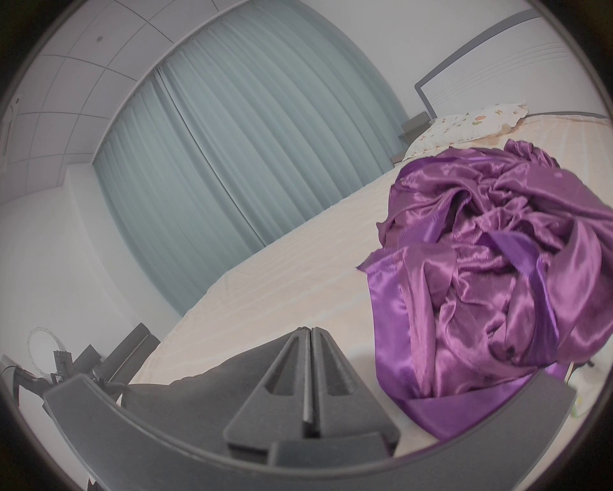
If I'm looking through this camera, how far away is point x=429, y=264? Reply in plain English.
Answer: Somewhere near 3.6 inches.
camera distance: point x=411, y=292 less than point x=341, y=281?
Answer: yes
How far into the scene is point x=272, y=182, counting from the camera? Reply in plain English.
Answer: About 50.9 inches from the camera.
